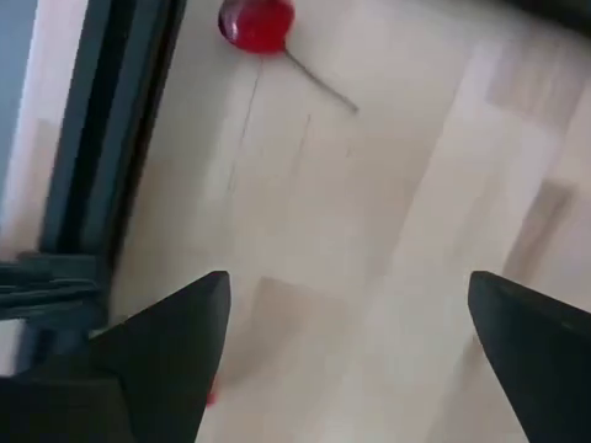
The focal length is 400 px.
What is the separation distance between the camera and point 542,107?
137 mm

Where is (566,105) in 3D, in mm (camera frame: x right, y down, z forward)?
(97, -42, 136)

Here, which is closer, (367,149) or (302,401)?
(367,149)

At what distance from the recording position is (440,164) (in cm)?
14.2

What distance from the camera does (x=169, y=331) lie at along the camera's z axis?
0.240 feet

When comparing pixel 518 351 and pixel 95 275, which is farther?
pixel 95 275

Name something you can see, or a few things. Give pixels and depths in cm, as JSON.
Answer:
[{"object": "stemmed cherry", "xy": [257, 22], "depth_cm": 12.5}]

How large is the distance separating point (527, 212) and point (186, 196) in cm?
12.7

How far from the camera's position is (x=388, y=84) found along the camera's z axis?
0.449ft

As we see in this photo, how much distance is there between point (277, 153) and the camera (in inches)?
5.64

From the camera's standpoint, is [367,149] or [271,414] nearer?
[367,149]

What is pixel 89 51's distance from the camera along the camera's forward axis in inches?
4.74

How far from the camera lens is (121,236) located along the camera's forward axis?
5.72 inches

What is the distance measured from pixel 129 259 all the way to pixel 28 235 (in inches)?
1.46

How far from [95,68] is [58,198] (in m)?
0.04

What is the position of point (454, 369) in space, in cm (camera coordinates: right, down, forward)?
(6.6, 6.1, 16.1)

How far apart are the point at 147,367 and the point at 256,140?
0.307 ft

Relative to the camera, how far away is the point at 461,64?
0.13m
